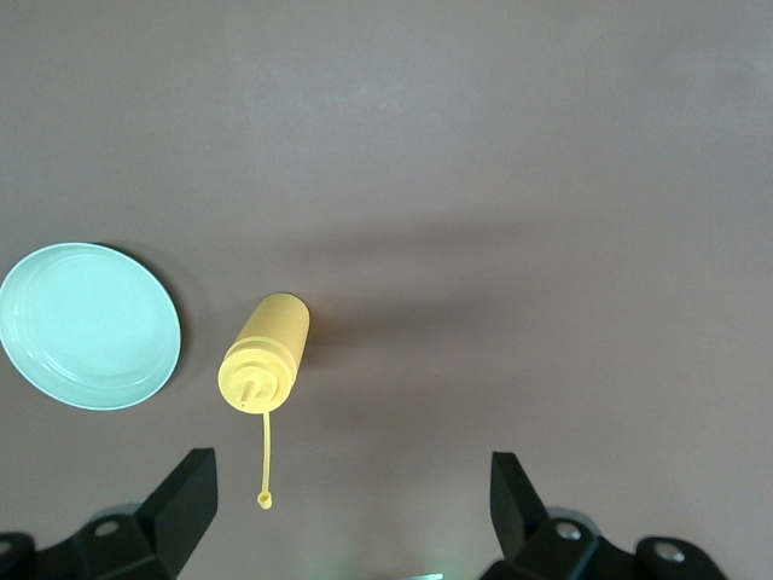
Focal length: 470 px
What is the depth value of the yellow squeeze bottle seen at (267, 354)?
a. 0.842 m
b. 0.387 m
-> b.
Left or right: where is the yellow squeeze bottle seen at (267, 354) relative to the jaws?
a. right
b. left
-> b.
